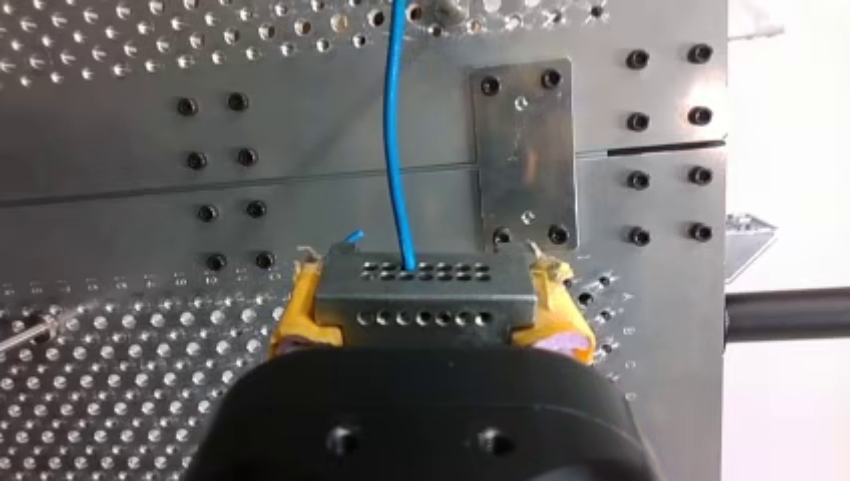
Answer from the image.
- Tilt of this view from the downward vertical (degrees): 16
